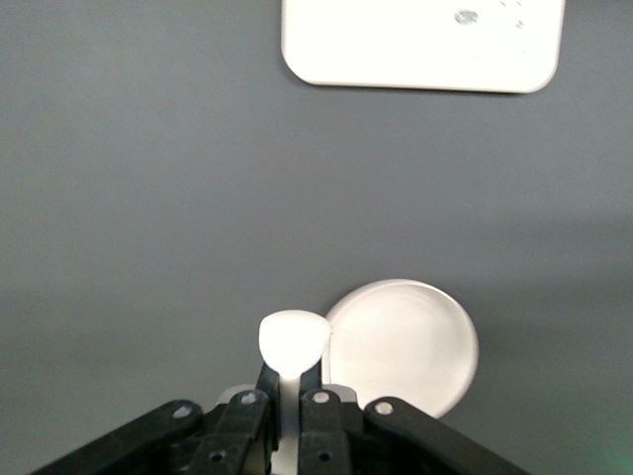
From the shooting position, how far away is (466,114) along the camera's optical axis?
444mm

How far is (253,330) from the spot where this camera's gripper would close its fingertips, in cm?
32.4

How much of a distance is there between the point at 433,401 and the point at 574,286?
0.234 m

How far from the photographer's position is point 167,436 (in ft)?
0.334

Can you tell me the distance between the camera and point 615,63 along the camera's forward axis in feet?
1.450

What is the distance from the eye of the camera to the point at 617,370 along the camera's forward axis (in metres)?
0.515

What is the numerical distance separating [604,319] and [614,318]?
0.014 metres

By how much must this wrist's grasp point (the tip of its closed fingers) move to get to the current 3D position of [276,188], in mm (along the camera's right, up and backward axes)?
(-40, 124, -283)

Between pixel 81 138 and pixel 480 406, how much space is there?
59.6 centimetres

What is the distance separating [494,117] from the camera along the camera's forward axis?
1.464 feet

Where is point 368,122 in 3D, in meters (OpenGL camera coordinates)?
(0.056, 0.137, -0.440)

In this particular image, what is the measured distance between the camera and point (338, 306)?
0.462m

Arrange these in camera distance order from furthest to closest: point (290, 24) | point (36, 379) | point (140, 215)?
point (36, 379), point (140, 215), point (290, 24)

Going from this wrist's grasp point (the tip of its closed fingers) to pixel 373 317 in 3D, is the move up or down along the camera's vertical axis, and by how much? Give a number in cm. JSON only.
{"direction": "down", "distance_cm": 3.2}

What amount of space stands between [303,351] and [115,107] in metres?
0.398

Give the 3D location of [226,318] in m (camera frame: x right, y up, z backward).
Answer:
(-0.115, -0.094, -0.472)

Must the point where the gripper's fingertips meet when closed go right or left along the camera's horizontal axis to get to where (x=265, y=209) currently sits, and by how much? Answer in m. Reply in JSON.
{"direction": "left", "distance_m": 0.053}

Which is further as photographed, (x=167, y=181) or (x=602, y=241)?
(x=602, y=241)

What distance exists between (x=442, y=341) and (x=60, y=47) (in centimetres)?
55.4

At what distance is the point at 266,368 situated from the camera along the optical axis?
0.470ft

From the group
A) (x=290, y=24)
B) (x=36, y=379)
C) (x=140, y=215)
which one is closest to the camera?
(x=290, y=24)

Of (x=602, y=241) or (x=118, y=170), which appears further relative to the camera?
(x=602, y=241)

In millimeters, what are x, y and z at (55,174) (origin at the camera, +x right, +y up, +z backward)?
(-299, 76, -431)

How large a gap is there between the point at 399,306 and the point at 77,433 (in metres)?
0.443

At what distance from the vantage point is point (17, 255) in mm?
445

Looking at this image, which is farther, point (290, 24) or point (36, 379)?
point (36, 379)

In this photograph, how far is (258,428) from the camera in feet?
0.341
